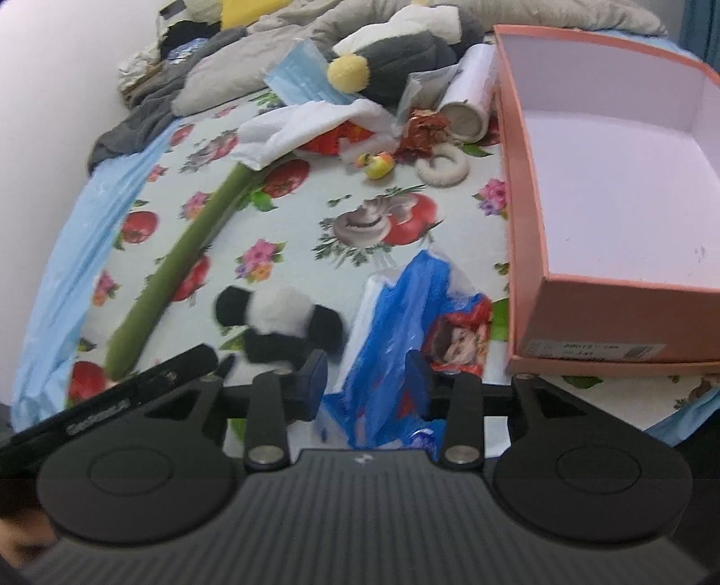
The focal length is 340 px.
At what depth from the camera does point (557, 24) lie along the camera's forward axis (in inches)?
18.23

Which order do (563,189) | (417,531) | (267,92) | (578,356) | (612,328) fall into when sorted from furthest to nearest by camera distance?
(267,92) → (563,189) → (578,356) → (612,328) → (417,531)

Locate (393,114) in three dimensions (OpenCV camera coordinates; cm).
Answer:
(3.6, -20.2, 37.2)

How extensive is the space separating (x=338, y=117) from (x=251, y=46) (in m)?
0.537

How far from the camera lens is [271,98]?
1.726 feet

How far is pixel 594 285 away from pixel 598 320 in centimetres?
3.2

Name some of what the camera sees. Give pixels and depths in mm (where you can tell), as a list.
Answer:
- blue bag (396, 324)
- box (630, 315): 117 mm

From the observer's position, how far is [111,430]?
0.056 m

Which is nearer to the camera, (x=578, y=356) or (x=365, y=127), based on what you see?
(x=578, y=356)

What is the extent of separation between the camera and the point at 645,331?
12.5cm

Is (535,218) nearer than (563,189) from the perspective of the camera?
Yes

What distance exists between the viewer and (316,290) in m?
0.294

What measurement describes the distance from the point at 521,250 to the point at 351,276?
0.499 ft

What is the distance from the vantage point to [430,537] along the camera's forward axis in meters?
0.040

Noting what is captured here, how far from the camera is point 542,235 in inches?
4.84

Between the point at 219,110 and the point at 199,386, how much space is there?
665mm

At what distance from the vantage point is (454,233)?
287mm

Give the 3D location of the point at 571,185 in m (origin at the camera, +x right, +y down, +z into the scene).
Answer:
(0.204, -0.094, 0.275)
